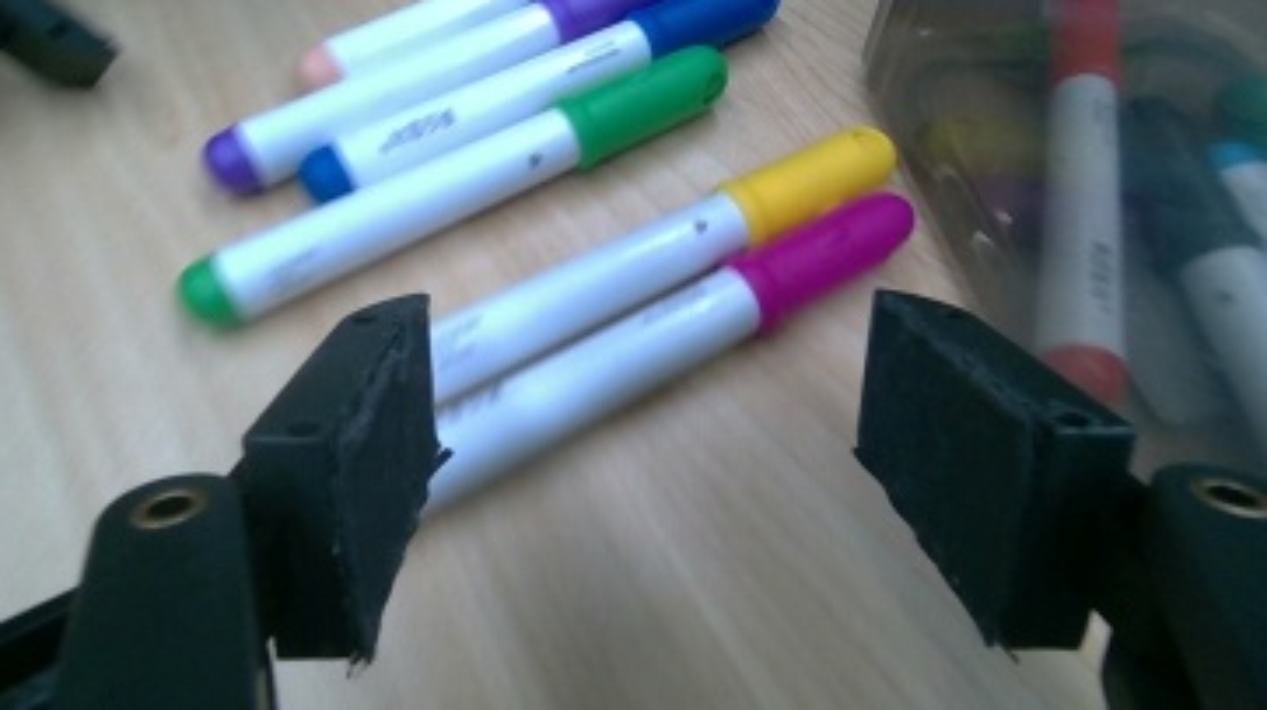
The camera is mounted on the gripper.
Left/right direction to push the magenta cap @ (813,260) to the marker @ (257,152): left.
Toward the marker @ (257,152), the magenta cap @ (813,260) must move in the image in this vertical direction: up.
